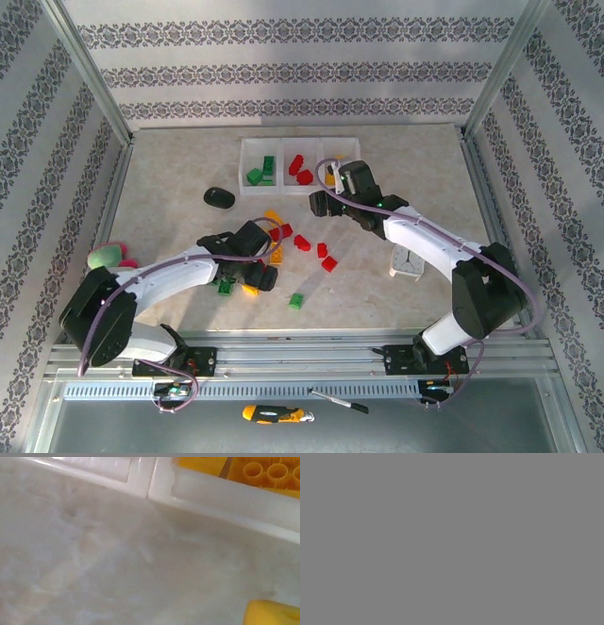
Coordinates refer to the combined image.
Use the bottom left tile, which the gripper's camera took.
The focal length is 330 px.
The gap from the gripper tips to the tray near (160, 467) is around 13.8 centimeters.
